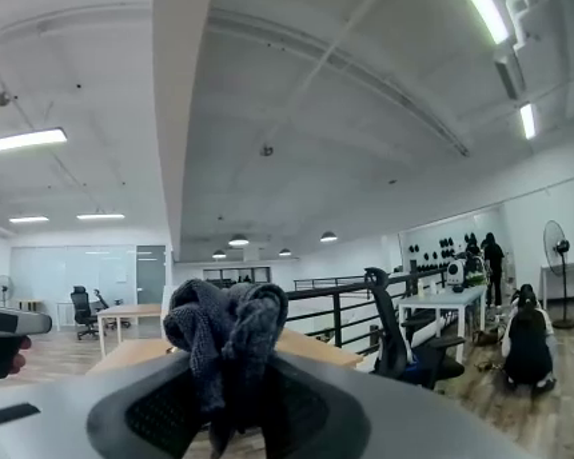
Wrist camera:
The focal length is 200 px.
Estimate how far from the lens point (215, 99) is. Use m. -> 2.38
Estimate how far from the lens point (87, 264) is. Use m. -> 3.62
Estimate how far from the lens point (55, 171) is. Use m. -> 2.41
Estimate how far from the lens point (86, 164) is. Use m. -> 2.70
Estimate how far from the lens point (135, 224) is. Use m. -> 4.67
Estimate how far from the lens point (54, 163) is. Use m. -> 2.23
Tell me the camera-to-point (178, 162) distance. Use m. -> 1.49
